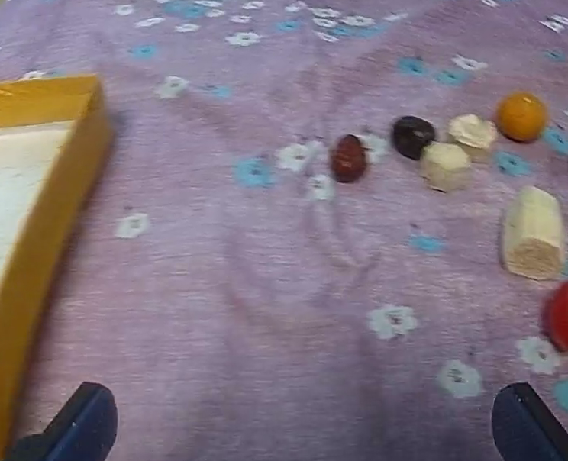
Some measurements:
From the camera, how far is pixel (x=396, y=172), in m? ~0.248 m.
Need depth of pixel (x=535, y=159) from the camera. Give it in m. ~0.253 m.
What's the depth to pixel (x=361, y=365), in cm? ~17.9 cm.
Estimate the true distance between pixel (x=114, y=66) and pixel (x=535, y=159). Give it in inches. ~12.5 in.
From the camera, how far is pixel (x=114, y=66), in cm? ~34.7 cm.
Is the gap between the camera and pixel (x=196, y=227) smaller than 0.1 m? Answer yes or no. No.
